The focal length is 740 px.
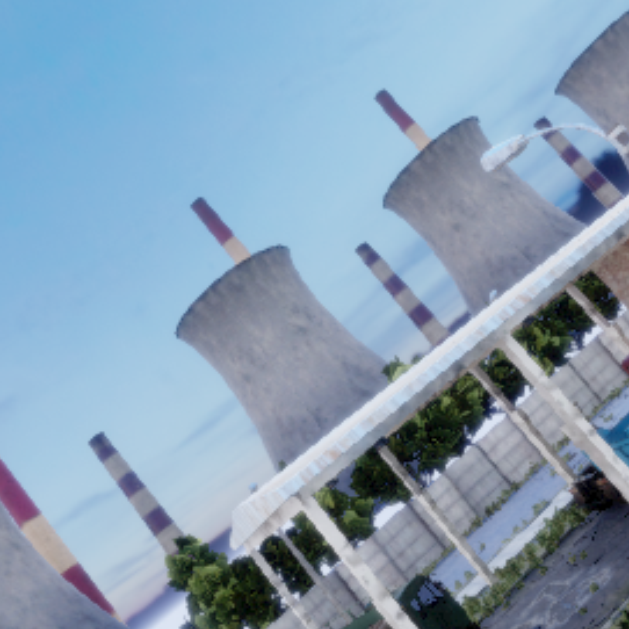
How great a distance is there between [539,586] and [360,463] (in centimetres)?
2271

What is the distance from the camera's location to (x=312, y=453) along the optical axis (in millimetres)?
20407

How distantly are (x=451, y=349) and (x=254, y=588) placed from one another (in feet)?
94.8

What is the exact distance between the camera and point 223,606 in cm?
4758

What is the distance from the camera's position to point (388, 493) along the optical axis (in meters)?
46.3

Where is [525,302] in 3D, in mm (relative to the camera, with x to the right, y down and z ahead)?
(5576, -226, 19559)

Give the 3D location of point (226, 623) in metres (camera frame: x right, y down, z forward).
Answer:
(-5.70, 20.21, 47.22)

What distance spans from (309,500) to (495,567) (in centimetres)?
1930

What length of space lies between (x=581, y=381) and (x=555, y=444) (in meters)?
4.94

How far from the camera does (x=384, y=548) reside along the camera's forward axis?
43099mm

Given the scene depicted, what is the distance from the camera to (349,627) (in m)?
22.2

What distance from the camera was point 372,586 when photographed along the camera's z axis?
54.9 feet

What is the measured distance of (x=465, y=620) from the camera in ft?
75.7

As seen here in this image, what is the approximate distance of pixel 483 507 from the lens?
4522cm

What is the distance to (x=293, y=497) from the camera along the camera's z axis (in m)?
17.5

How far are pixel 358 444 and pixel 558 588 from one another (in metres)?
11.9

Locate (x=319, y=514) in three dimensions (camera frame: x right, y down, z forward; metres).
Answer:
(0.12, 4.73, 17.14)
